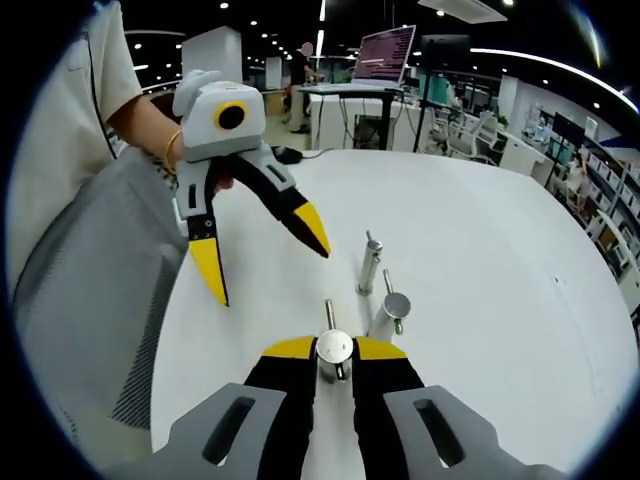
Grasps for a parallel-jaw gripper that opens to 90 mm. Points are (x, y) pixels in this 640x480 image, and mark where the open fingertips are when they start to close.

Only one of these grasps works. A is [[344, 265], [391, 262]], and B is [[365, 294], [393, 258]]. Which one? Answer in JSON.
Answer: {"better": "A", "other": "blocked"}

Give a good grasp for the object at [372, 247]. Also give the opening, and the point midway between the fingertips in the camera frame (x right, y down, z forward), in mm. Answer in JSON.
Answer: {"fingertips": [[344, 269], [394, 269]], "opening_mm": 47, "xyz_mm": [36, 23, 191]}

